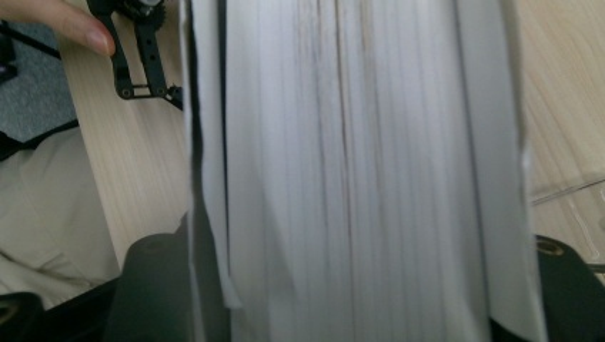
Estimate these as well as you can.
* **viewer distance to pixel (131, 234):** 25.7 centimetres
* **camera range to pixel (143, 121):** 26.9 centimetres
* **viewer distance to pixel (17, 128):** 91.0 centimetres
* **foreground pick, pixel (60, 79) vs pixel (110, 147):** pixel (110, 147)
